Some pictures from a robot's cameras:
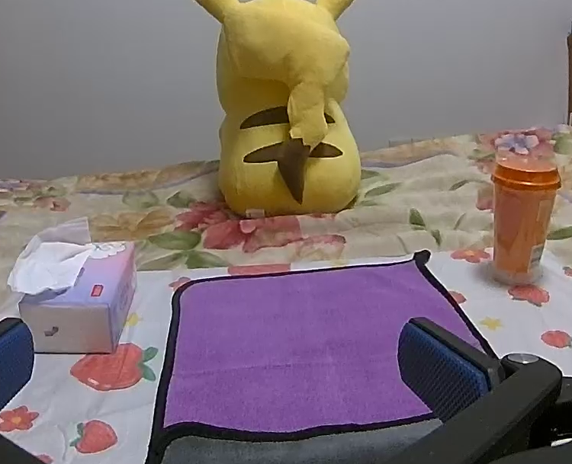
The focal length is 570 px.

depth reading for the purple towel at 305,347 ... 51.2 centimeters.
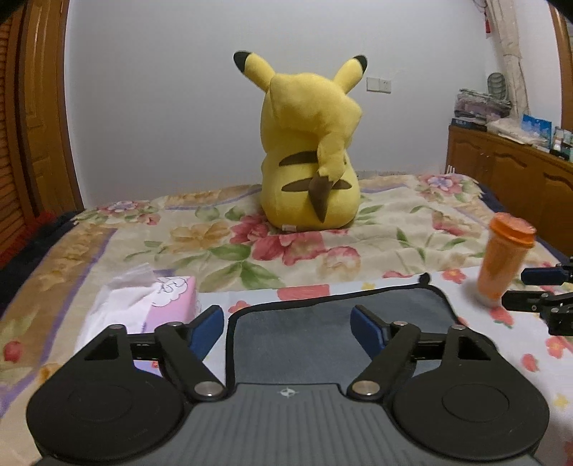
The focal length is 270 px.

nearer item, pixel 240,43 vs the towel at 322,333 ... The towel at 322,333.
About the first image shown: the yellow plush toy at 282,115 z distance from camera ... 86.6 centimeters.
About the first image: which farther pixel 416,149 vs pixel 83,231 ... Pixel 416,149.
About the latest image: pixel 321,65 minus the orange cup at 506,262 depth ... 96.6 centimeters.
